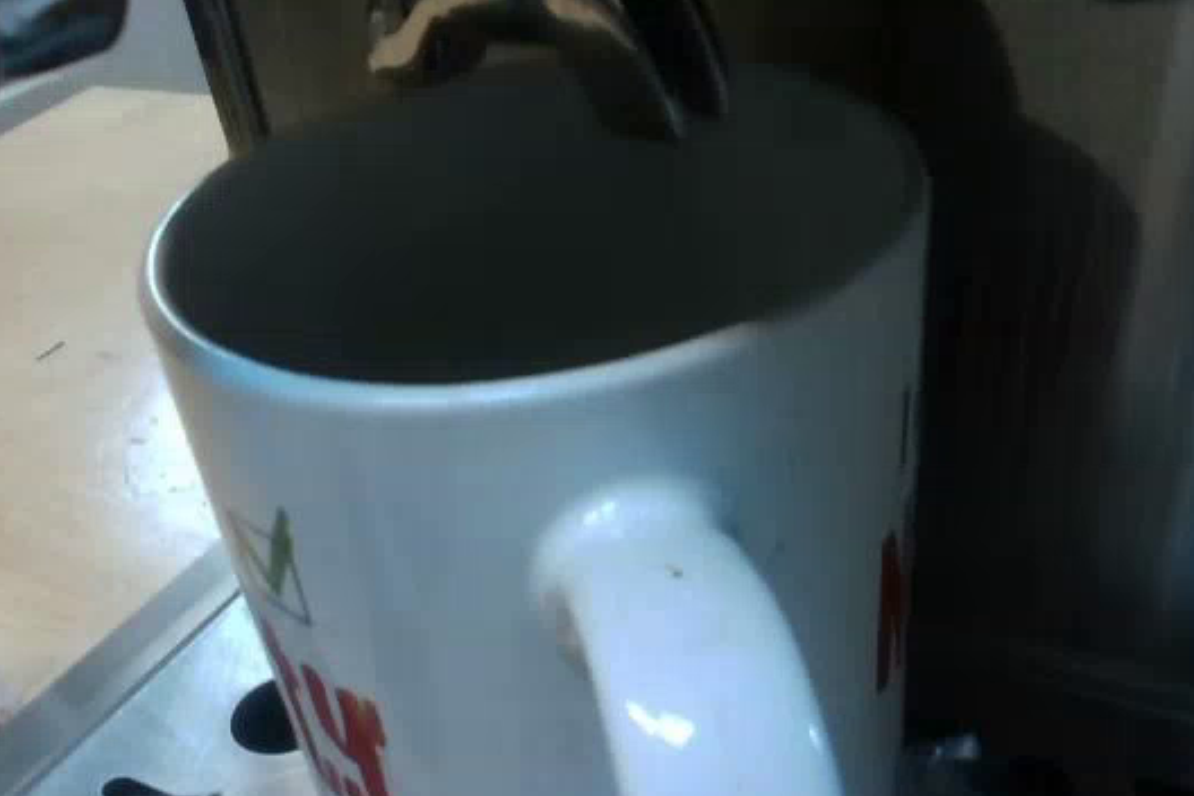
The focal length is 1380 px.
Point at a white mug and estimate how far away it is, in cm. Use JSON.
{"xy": [548, 396], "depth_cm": 11.1}
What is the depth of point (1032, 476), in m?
0.19
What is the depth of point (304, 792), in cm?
21.0
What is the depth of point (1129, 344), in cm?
17.1
